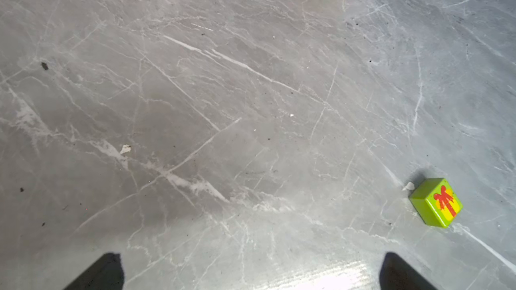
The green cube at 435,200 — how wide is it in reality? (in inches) 1.3
